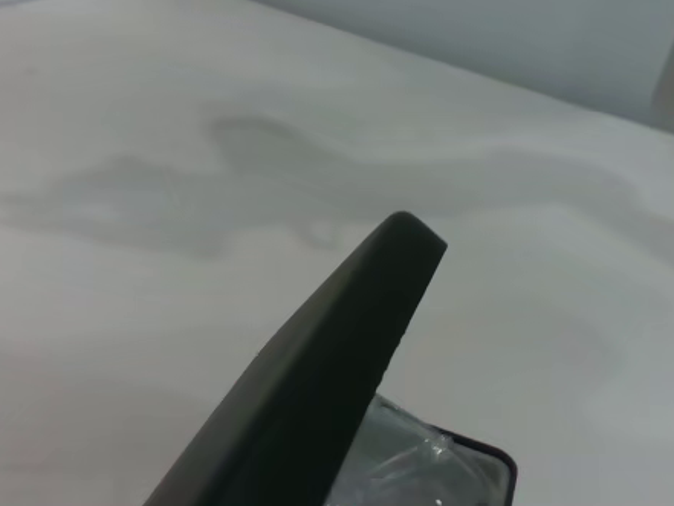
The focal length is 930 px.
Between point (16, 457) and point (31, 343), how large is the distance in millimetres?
53

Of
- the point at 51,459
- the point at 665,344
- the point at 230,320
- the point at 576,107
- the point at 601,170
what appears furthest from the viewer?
the point at 576,107

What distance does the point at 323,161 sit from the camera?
1.584 feet

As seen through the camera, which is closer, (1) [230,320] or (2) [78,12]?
(1) [230,320]

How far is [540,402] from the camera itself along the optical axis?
0.326 meters

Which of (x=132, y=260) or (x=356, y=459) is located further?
(x=132, y=260)

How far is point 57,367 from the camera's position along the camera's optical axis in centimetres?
28.2

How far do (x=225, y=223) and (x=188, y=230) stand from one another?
18 mm

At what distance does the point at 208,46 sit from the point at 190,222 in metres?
0.262

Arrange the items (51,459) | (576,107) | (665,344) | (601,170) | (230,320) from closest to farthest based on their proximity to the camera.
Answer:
(51,459)
(230,320)
(665,344)
(601,170)
(576,107)

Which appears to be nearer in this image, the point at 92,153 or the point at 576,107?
the point at 92,153

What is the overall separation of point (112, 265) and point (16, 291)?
1.54 inches

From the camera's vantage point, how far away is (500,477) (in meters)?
0.281

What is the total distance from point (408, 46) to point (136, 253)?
17.61 inches

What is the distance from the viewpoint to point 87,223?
366mm

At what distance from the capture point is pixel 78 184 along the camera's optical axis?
395 millimetres

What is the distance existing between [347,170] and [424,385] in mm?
186

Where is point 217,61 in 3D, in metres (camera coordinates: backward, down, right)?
(-0.591, -0.120, -0.075)

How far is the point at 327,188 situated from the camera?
0.451 meters

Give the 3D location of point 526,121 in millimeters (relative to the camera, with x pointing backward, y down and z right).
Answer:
(-633, -89, 128)

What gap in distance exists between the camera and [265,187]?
436 mm

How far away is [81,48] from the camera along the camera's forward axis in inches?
21.71

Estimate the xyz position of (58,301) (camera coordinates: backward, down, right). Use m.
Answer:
(-0.313, 0.016, -0.093)
